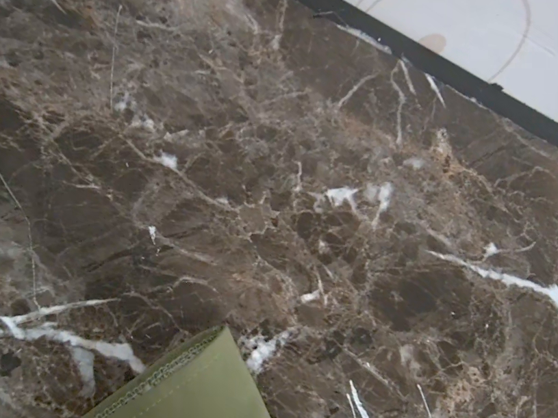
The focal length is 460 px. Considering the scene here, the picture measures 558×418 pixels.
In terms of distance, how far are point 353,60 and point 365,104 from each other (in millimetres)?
25

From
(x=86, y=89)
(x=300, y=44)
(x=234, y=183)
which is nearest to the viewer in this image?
(x=86, y=89)

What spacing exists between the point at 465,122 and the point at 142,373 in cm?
24.3

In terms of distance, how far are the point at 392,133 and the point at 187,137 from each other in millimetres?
126

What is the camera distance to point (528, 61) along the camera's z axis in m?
0.365

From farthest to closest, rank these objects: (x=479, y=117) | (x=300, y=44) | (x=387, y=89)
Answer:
(x=479, y=117) > (x=387, y=89) > (x=300, y=44)

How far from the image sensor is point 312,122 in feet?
0.861

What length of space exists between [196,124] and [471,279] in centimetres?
17.8

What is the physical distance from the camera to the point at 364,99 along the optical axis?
286 mm

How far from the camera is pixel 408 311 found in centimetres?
26.8

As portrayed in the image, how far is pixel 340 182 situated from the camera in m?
0.263

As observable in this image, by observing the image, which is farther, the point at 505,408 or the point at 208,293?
the point at 505,408

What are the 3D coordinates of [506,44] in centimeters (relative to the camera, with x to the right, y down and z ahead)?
(13.8, -9.8, 35.4)

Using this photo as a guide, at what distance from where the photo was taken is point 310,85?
26.7cm

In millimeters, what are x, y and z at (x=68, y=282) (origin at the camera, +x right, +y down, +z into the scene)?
(-87, 29, 176)

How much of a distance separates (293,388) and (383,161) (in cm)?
12.8

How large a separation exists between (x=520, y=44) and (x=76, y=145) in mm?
295

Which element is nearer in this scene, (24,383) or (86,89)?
(24,383)

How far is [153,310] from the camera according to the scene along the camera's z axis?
7.60 inches

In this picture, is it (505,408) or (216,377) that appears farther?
(505,408)

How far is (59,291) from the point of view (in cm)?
17.3

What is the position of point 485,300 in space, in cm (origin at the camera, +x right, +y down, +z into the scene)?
(11.0, 5.0, 29.9)

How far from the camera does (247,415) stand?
0.666 feet
